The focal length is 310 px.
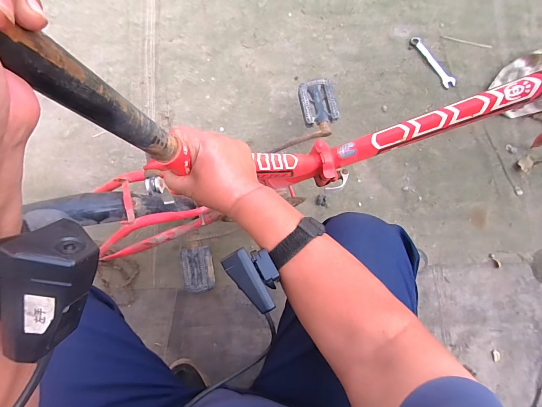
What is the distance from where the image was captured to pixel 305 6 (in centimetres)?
75.8

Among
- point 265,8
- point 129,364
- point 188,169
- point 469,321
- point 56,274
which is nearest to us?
point 56,274

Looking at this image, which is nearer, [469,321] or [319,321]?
[319,321]

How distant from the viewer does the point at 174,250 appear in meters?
0.716

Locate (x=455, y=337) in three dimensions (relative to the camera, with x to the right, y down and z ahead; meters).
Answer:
(0.405, 0.294, 0.670)

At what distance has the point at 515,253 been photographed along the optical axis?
690 millimetres

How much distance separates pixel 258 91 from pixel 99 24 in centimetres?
43.3

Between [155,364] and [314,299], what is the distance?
0.304 meters

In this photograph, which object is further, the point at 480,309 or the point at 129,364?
the point at 480,309

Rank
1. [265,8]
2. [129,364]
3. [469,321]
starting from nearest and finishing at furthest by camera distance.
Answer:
[129,364] < [469,321] < [265,8]

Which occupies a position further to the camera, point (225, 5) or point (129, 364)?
point (225, 5)

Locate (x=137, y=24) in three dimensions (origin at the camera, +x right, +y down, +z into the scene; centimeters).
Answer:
(-33.0, -44.3, 75.8)

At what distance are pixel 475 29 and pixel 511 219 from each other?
18.19 inches

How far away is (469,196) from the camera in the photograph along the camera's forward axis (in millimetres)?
708

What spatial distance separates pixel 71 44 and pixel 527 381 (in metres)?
1.310

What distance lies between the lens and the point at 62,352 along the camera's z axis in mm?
343

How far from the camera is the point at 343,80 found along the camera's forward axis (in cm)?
74.3

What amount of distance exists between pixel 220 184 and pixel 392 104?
1.848ft

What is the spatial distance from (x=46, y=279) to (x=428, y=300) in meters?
0.734

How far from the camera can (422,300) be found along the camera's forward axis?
69.0 centimetres

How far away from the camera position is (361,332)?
261mm

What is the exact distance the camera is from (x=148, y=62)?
2.474ft

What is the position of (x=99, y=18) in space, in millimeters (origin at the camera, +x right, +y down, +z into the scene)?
(-427, -459, 761)
